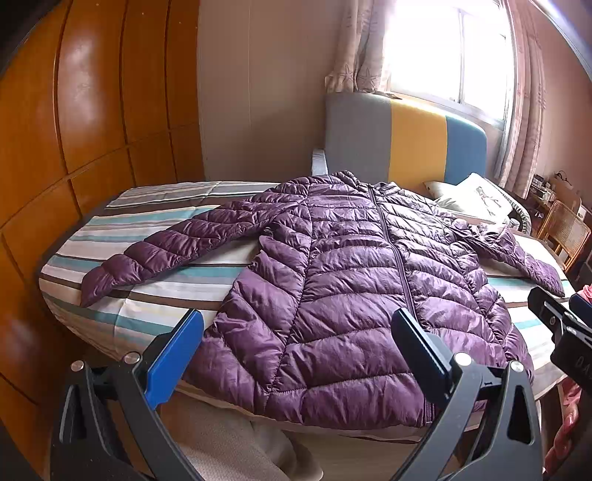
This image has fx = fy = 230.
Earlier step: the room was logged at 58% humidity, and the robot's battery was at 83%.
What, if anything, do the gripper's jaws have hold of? The gripper isn't clearly holding anything.
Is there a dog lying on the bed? No, there isn't.
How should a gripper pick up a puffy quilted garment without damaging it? Pinch it gently and lift slowly, without snagging the fabric.
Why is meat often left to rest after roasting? Resting helps the meat keep more of its juices when it is cut.
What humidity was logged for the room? The room's humidity was logged at 58%.
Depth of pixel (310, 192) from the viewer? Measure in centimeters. 53.8
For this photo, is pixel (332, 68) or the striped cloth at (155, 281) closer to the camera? striped cloth at (155, 281)
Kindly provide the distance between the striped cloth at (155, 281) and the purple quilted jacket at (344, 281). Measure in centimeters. 30.0
